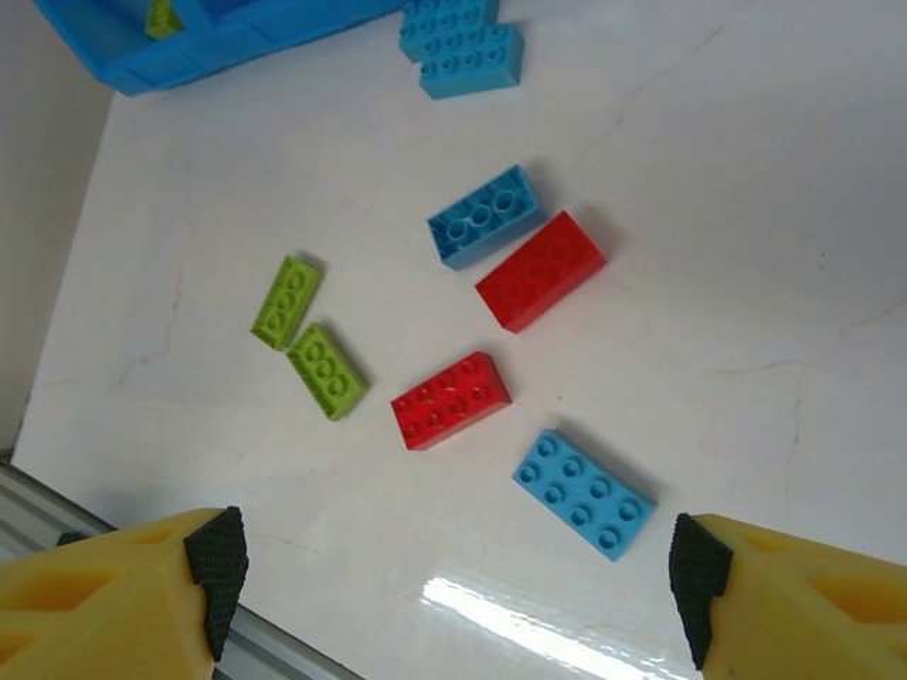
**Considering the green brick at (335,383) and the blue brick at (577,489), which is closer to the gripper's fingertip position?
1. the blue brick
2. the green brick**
1

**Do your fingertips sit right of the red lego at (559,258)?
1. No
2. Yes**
1

